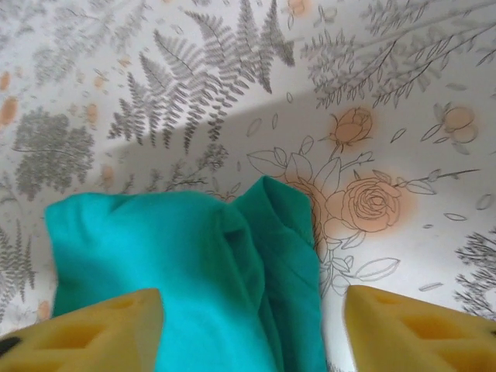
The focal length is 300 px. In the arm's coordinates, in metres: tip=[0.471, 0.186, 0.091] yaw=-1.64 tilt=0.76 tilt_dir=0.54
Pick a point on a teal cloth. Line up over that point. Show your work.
Teal cloth: at (233, 267)
Going straight down, the gripper lands at: (305, 279)
Error right in the picture ≈ -0.023 m
Error up in the picture ≈ 0.006 m
Picture right, in the arm's axes = (cos(yaw), sin(yaw)) = (cos(-1.64), sin(-1.64)) = (-0.069, -0.998)
Picture up, in the arm's axes = (-sin(yaw), cos(yaw)) = (0.998, -0.069)
Move = error right × picture right + error up × picture up = -0.023 × (-0.069, -0.998) + 0.006 × (0.998, -0.069) = (0.008, 0.023) m
New position = tip + move = (0.471, 0.186) + (0.008, 0.023) = (0.479, 0.209) m
Length of the move = √(0.008² + 0.023²) = 0.024 m
Lined up before moving (within 0.02 m)? 0.024 ≥ 0.02, so no
